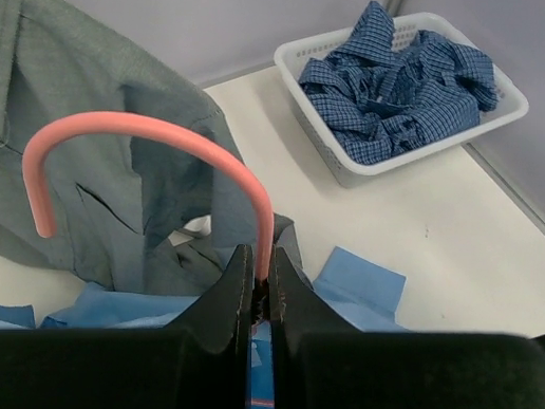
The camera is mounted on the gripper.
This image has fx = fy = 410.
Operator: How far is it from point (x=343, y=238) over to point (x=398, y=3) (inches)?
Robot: About 20.6 inches.
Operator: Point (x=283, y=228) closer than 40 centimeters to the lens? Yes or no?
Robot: No.
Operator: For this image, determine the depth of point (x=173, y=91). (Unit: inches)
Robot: About 9.0 inches.
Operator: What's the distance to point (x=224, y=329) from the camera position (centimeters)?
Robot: About 7.8 centimeters.
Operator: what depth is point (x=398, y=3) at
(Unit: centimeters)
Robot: About 82.3 centimeters.
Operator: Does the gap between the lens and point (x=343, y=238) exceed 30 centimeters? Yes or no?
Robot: Yes.
